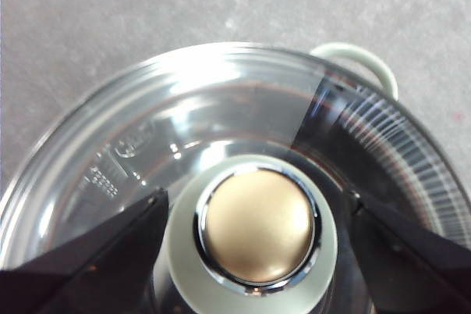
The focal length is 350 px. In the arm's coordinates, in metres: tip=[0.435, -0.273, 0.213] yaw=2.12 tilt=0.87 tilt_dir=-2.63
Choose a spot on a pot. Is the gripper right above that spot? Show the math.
Pot: at (359, 59)
Where the gripper would land: (255, 198)
Error right in the picture ≈ 0.078 m
Error up in the picture ≈ 0.126 m
Picture right, in the arm's axes = (cos(yaw), sin(yaw)) = (cos(2.12), sin(2.12)) = (-0.522, 0.853)
Picture up, in the arm's axes = (-sin(yaw), cos(yaw)) = (-0.853, -0.522)
Move = error right × picture right + error up × picture up = 0.078 × (-0.522, 0.853) + 0.126 × (-0.853, -0.522) = (-0.148, 0.001) m
Target = tip + move = (0.435, -0.273) + (-0.148, 0.001) = (0.287, -0.272) m
Distance to move = √((-0.148)² + 0.001²) = 0.148 m
Lined up (within 0.02 m)? 0.148 ≥ 0.02, so no
